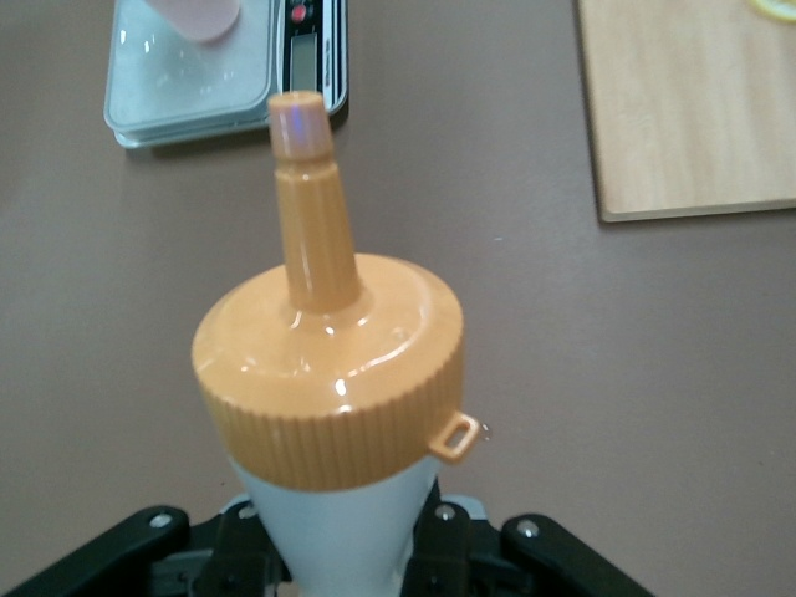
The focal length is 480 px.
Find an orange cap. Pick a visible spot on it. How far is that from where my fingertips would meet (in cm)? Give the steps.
Where the fingertips would meet: pixel (369, 475), depth ≈ 16.4 cm
Orange cap: pixel (327, 361), depth ≈ 7.6 cm
Ahead = object depth − fingertip depth = 7.6 − 16.4 = -8.8 cm
Right of the fingertips ≈ -0.1 cm
Down from the fingertips ≈ -5.0 cm
Distance = √(ahead² + right² + down²) = √((-8.8)² + (-0.1)² + (-5.0)²) = 10.1 cm
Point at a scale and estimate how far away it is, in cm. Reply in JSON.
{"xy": [175, 90], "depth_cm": 37.6}
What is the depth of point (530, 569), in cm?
10.0
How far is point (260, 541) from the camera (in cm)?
10.6
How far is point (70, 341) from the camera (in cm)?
39.3
